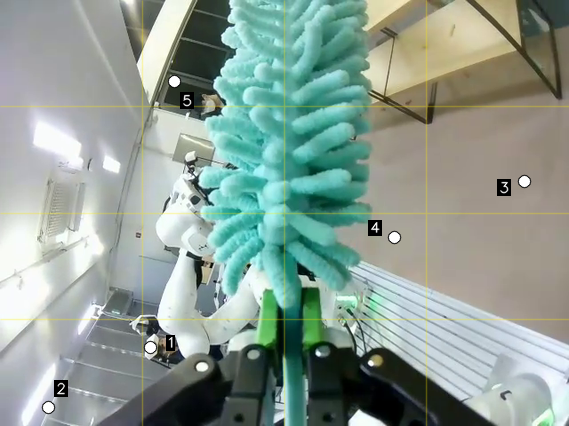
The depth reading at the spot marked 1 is 59.4 centimeters.
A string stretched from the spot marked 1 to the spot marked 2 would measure 340.7 centimeters.
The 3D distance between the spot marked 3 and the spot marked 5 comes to 658.6 centimeters.
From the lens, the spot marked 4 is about 83.7 centimeters away.
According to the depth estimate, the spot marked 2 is 236.0 centimeters from the camera.
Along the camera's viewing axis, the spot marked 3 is 48.2 centimeters out.
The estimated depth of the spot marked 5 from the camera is 582.9 centimeters.
